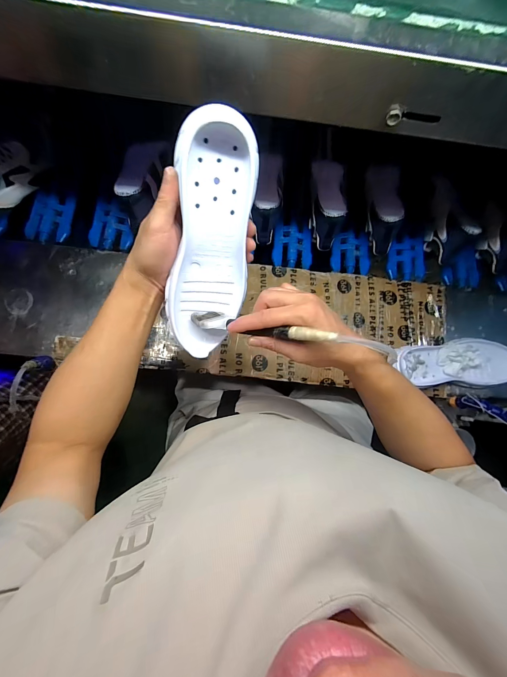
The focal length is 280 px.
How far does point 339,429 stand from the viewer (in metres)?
0.604

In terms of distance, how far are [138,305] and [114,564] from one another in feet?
0.812

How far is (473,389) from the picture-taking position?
23.35 inches

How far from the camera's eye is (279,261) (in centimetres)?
66.4

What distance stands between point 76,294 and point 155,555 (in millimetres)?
555

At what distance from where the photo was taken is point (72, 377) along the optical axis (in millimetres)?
313

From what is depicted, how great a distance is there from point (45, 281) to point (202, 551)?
0.604 meters

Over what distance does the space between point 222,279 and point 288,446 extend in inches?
8.27

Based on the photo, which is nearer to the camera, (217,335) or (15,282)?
(217,335)

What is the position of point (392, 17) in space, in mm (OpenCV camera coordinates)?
(134, -308, 271)

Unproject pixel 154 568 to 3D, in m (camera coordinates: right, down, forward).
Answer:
(-0.063, 0.148, 0.181)

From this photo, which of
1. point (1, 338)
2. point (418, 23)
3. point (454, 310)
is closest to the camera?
point (418, 23)

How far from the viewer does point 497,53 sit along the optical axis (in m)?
0.271

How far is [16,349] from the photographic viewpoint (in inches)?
21.65

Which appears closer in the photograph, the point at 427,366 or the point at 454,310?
the point at 427,366

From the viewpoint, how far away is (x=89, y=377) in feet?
1.036

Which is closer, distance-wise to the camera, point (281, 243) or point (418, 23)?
point (418, 23)

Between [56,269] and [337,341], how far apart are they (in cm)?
58.8

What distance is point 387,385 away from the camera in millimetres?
331

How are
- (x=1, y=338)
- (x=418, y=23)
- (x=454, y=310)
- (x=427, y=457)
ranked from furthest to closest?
(x=454, y=310), (x=1, y=338), (x=427, y=457), (x=418, y=23)

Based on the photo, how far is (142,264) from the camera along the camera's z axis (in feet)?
1.033

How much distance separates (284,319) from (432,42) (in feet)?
0.965

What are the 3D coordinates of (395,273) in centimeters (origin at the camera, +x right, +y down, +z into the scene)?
(35.2, -16.1, 69.6)
